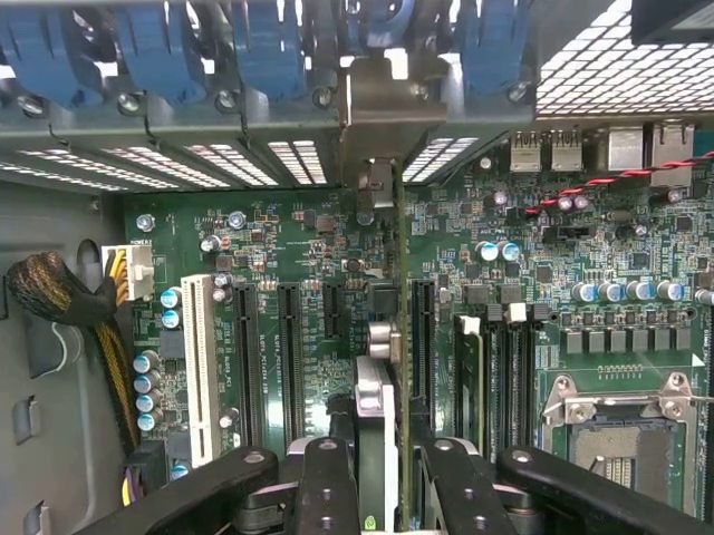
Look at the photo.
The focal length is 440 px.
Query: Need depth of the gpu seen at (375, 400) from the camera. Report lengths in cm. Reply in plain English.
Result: Roughly 13.4 cm.
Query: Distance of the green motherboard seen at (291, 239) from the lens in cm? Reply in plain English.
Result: 20.3 cm from the camera.
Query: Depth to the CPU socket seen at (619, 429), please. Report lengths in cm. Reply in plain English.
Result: Estimated at 21.0 cm.
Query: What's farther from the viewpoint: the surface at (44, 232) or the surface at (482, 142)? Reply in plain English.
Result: The surface at (44, 232) is the farther one.
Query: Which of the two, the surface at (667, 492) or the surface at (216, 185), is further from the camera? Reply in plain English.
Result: The farther one is the surface at (667, 492).
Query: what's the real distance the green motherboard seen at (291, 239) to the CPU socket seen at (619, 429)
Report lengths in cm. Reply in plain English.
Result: Looks like 18.2 cm.
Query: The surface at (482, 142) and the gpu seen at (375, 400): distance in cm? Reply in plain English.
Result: Around 8.1 cm.
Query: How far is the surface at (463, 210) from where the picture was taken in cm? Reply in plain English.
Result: It's about 20.3 cm away.
